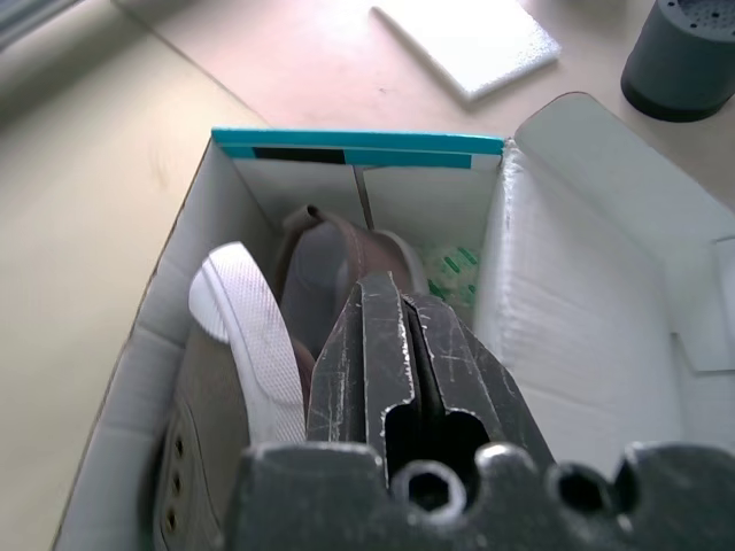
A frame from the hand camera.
Say whether the shoes located at [231, 380] is located less than 40 centimeters from the camera that shot this.
(1) Yes (2) No
Answer:
1
Relative to the camera, is the shoebox located at [346, 142] farther off than point [241, 224]?
(1) Yes (2) No
Answer:
2
How far away from the viewer does point [510, 279] sit?
(1) 15.2 centimeters (2) 33.3 centimeters (3) 49.2 centimeters (4) 22.5 centimeters
Answer:
1
how far point [345, 102] from the shoes located at [231, 380]
(1) 7.3 centimeters (2) 42.0 centimeters (3) 23.5 centimeters (4) 13.1 centimeters
Answer:
3
At what distance from the camera does point [224, 41] appear?
(1) 73.7 centimeters (2) 18.1 centimeters (3) 36.5 centimeters
Answer:
3
